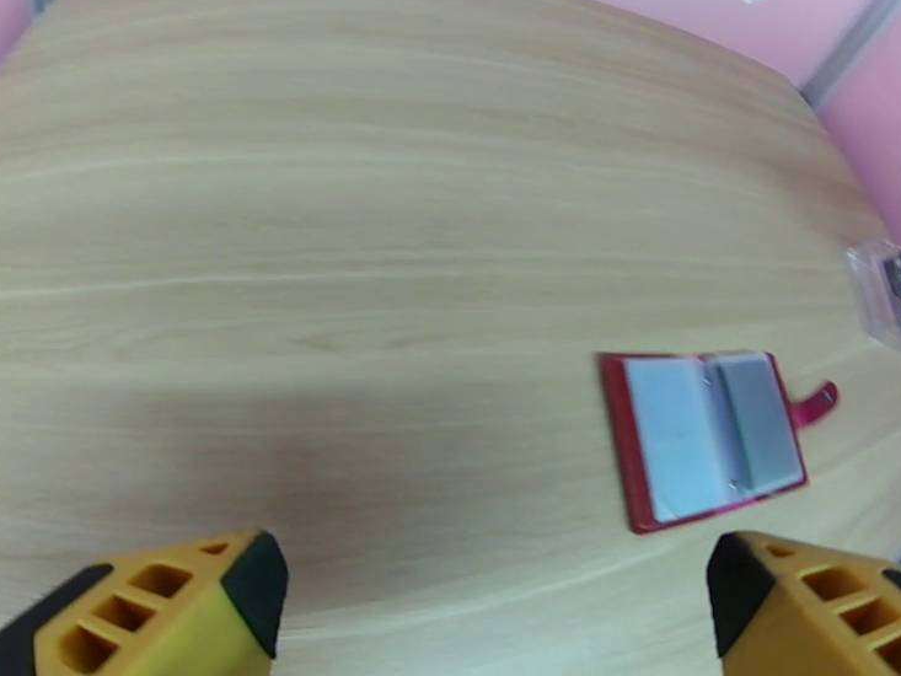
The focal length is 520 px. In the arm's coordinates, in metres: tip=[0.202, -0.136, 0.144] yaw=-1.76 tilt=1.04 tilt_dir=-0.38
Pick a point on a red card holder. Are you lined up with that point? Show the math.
Red card holder: at (819, 404)
Spot straight below the gripper: (393, 575)
Offset right in the image ≈ 0.279 m
Offset up in the image ≈ 0.093 m
Image right, in the arm's axes = (cos(yaw), sin(yaw)) = (cos(-1.76), sin(-1.76)) = (-0.188, -0.982)
Image up, in the arm's axes = (-sin(yaw), cos(yaw)) = (0.982, -0.188)
Move = offset right × image right + offset up × image up = 0.279 × (-0.188, -0.982) + 0.093 × (0.982, -0.188) = (0.039, -0.291) m
Goal = tip + move = (0.202, -0.136) + (0.039, -0.291) = (0.241, -0.427) m
Length of the move = √(0.039² + (-0.291)²) = 0.294 m
Lined up (within 0.02 m)? 0.294 ≥ 0.02, so no
